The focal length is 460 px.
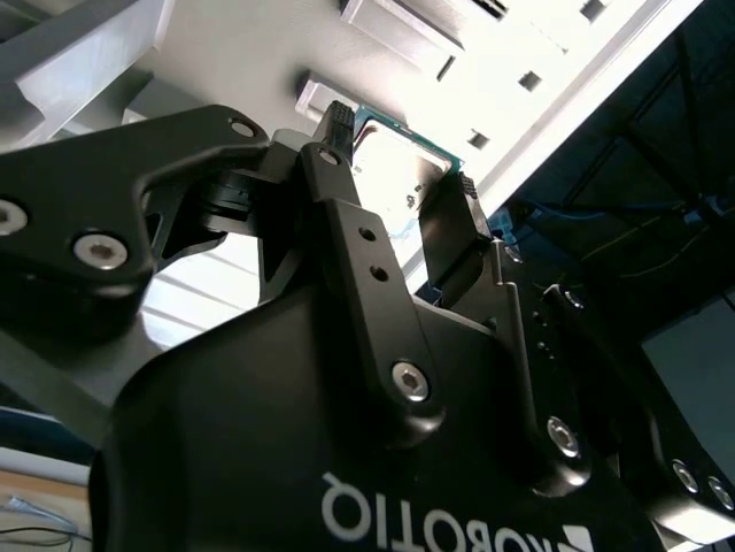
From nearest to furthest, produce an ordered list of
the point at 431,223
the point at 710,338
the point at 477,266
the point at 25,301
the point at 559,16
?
1. the point at 25,301
2. the point at 477,266
3. the point at 431,223
4. the point at 559,16
5. the point at 710,338

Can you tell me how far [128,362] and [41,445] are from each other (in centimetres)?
104.6

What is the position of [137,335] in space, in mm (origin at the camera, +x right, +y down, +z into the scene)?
(-35, 9, 71)

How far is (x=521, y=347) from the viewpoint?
9.1cm

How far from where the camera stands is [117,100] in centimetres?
23.0

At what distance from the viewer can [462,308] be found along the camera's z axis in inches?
4.78

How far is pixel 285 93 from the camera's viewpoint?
230 mm

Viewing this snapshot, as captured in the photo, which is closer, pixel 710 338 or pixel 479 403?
pixel 479 403

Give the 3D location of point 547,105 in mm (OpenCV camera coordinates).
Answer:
(98, -91, 243)

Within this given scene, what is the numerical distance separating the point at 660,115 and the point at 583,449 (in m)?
1.265

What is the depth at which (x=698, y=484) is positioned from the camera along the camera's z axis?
8.9 centimetres

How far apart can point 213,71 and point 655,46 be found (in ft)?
0.716

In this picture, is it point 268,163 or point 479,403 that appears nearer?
point 479,403

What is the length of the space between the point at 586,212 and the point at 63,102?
4.269 feet

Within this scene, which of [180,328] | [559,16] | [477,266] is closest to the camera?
[477,266]

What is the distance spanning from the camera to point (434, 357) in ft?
0.280

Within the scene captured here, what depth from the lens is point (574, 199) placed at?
122.5cm

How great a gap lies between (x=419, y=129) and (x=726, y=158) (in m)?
1.311

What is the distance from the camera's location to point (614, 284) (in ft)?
4.810

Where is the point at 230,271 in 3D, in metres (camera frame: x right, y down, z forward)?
(-0.095, -0.002, 0.323)

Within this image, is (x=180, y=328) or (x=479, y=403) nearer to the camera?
(x=479, y=403)

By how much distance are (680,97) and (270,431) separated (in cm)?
130.6

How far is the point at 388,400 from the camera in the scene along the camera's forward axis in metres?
0.064
